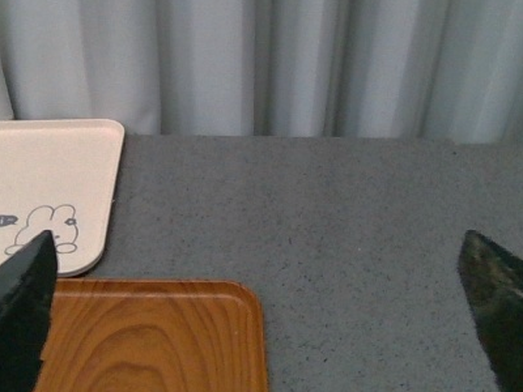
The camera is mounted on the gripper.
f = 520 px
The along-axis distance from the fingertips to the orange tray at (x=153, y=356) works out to 17.9 centimeters.
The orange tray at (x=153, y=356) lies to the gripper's left.
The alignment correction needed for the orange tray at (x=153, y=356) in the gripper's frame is 4.7 centimeters to the left and 28.1 centimeters down.
